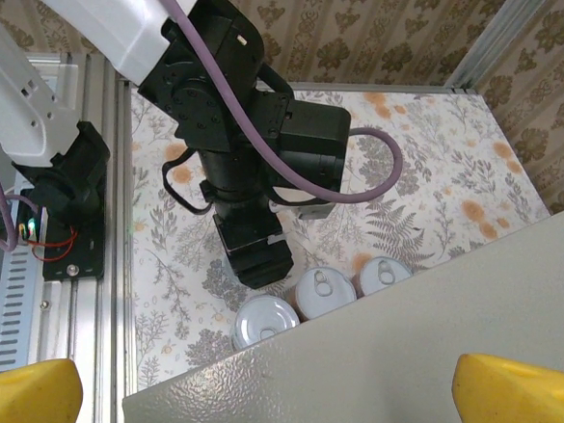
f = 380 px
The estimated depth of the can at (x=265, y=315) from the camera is 0.424 m.
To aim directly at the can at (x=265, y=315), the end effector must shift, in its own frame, down.
